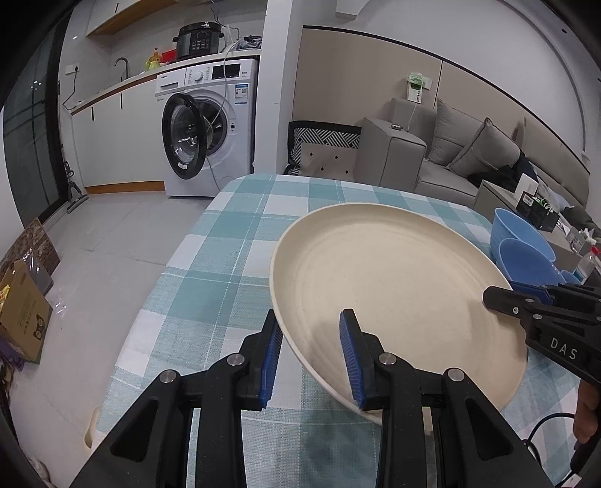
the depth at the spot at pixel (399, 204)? 18.8 in
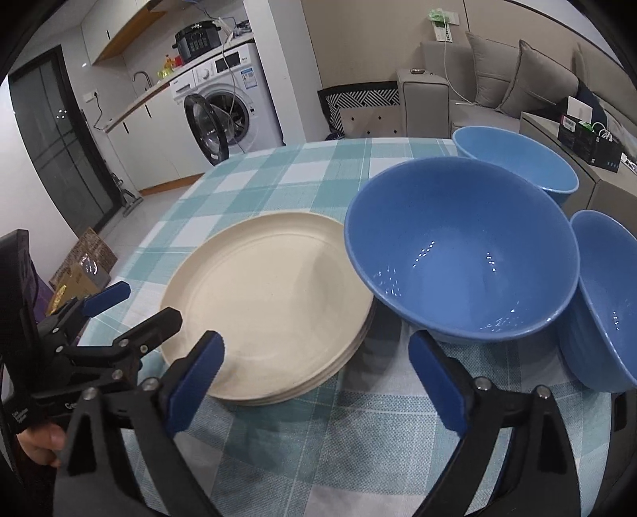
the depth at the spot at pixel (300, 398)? 6.5 in
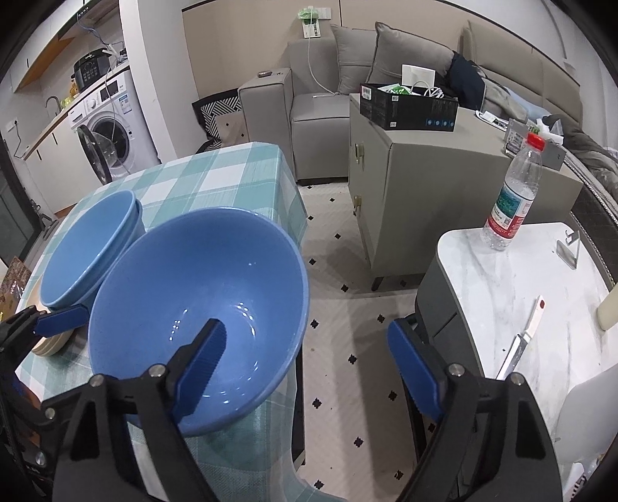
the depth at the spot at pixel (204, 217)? 7.2 in
